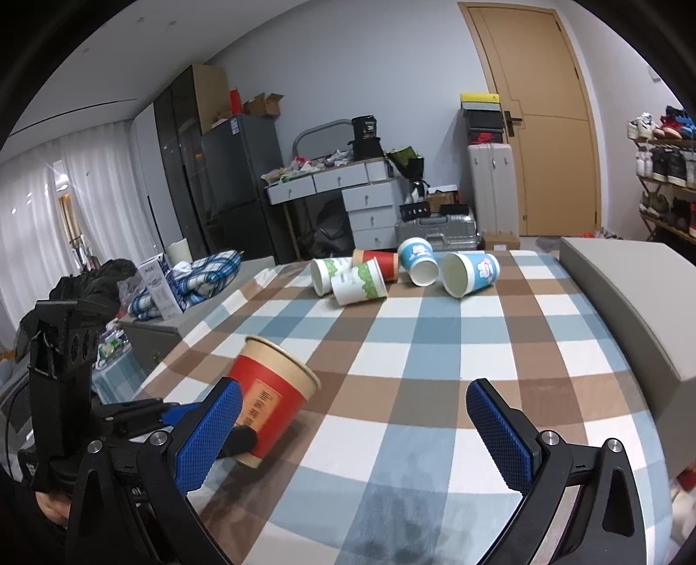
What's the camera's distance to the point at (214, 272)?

51.2 centimetres

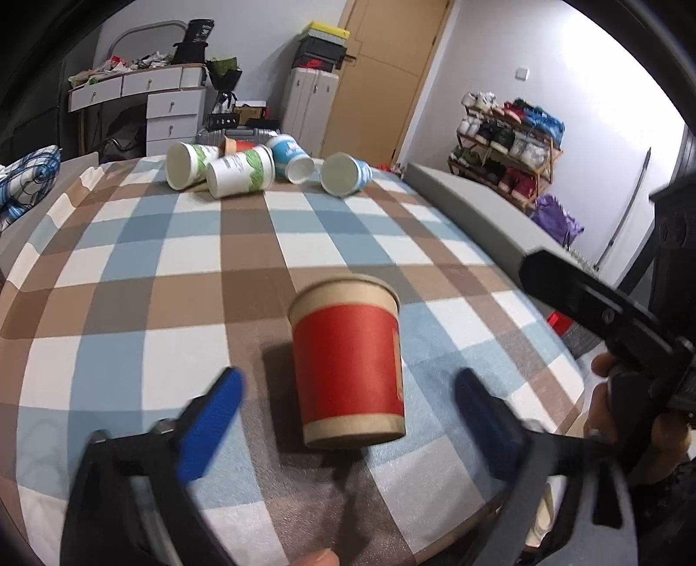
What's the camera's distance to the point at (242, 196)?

34.2 centimetres

